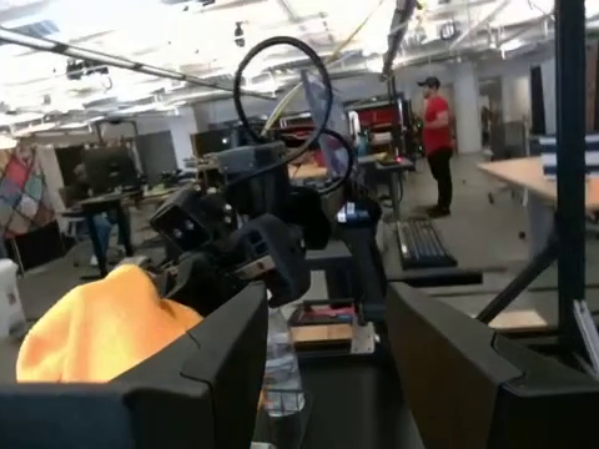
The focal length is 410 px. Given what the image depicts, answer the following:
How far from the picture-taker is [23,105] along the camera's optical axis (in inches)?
198.81

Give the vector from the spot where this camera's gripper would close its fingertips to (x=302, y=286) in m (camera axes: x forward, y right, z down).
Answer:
(0.174, -0.006, 0.023)

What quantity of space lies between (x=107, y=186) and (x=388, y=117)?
3.57m

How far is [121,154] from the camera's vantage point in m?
4.91

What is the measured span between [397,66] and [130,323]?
577.1 centimetres

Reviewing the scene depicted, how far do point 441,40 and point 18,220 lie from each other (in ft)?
18.26

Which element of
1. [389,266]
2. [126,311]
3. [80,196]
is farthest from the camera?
[80,196]

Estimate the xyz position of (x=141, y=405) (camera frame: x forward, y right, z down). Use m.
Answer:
(0.036, -0.014, 0.017)

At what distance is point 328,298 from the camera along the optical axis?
230.4cm

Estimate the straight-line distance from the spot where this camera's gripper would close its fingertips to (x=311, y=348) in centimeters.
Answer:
89.6

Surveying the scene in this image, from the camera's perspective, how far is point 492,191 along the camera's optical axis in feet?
18.85

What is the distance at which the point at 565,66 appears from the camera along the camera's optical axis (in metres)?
0.71

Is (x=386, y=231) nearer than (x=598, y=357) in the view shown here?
No

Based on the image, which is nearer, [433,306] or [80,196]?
[433,306]

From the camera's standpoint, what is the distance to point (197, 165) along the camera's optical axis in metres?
5.56

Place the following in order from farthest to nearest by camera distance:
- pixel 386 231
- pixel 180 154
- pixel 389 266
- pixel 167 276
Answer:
1. pixel 180 154
2. pixel 386 231
3. pixel 389 266
4. pixel 167 276

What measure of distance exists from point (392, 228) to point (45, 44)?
4.31m

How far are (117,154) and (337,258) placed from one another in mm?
4434

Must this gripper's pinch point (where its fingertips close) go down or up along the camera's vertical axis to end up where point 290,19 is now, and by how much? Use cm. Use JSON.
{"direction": "up", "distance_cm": 254.1}

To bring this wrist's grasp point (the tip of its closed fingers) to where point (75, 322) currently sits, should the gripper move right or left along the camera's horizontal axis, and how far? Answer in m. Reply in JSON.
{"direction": "left", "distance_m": 0.129}

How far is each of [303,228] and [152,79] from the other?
562.7 cm

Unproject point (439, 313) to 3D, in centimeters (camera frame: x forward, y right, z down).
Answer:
(8.5, 2.9, 1.9)

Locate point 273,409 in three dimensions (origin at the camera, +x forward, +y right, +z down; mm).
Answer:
(744, -48, 344)

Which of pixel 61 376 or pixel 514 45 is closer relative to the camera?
pixel 61 376

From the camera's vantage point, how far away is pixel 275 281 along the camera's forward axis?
11.42 inches

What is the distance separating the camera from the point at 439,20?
5122 millimetres

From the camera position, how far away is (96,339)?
8.28 inches
